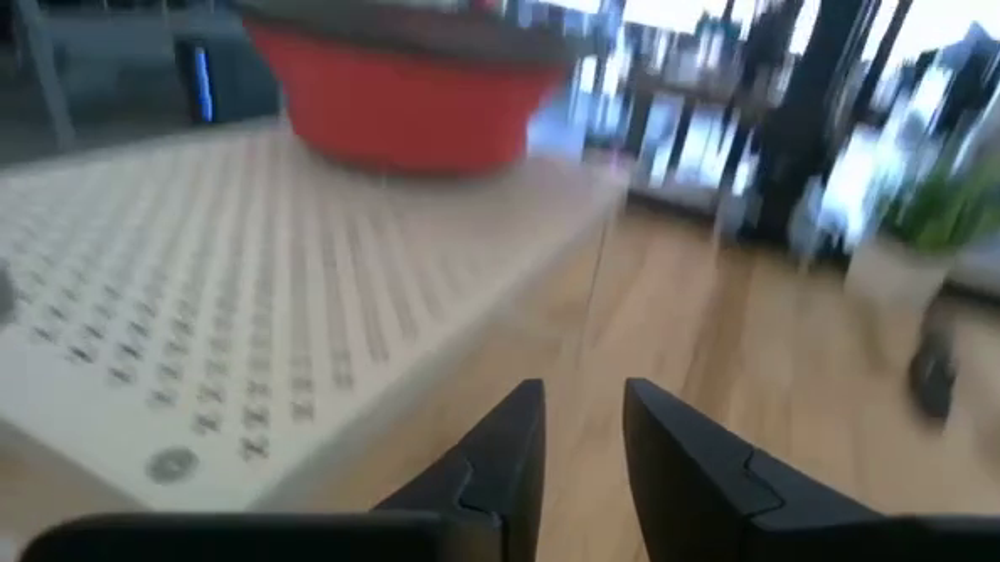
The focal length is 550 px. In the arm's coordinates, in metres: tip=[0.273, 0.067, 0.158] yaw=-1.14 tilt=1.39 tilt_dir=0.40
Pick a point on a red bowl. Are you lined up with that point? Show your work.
Red bowl: at (416, 83)
Where the gripper would land if lowered straight down: (561, 530)
Gap right in the image ≈ -0.071 m
Gap up in the image ≈ 0.178 m
Image right, in the arm's axes = (cos(yaw), sin(yaw)) = (cos(-1.14), sin(-1.14)) = (0.418, -0.909)
Image up, in the arm's axes = (-sin(yaw), cos(yaw)) = (0.909, 0.418)
Move = gap right · image right + gap up · image up = -0.071 · (0.418, -0.909) + 0.178 · (0.909, 0.418) = (0.132, 0.139) m
Goal = tip + move = (0.273, 0.067) + (0.132, 0.139) = (0.405, 0.206) m
Distance to move = √(0.132² + 0.139²) = 0.192 m
Lined up (within 0.02 m)? 0.192 ≥ 0.02, so no
